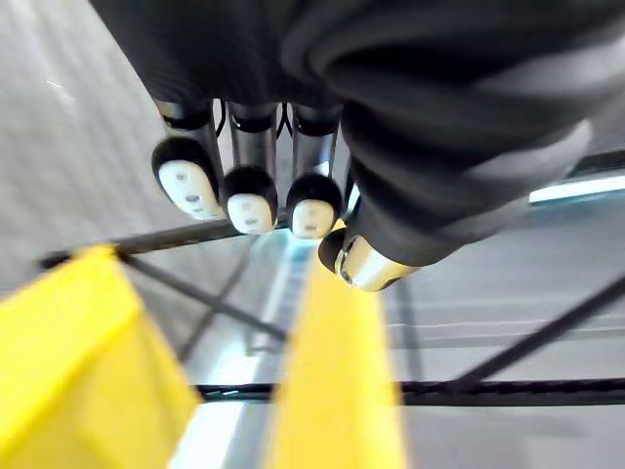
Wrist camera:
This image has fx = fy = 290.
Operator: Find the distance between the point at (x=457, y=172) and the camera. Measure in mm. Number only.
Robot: 53
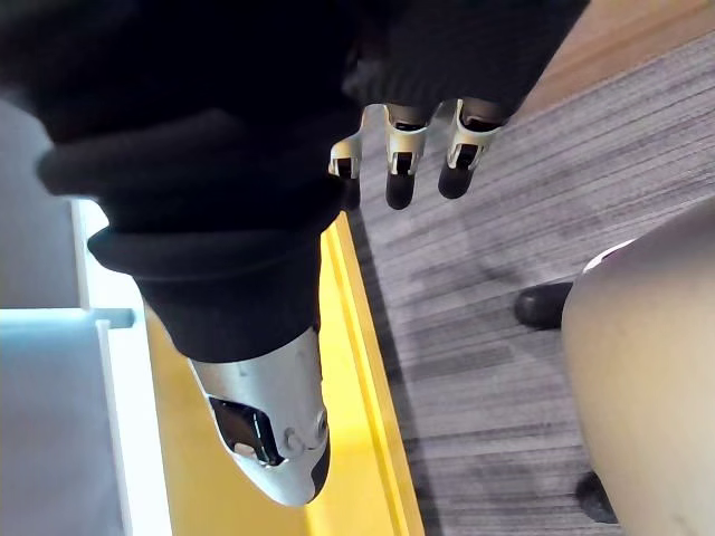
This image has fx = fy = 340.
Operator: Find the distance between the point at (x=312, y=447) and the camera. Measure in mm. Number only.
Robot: 85
